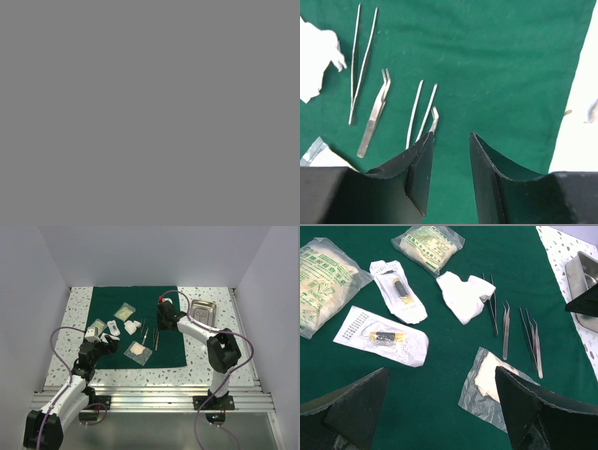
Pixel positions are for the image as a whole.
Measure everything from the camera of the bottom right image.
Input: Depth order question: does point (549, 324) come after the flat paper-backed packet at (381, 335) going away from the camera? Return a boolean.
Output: true
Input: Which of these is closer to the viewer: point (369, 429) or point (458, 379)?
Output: point (369, 429)
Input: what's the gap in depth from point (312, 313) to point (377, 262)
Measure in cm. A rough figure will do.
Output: 7 centimetres
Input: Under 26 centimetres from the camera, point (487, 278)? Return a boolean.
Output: false
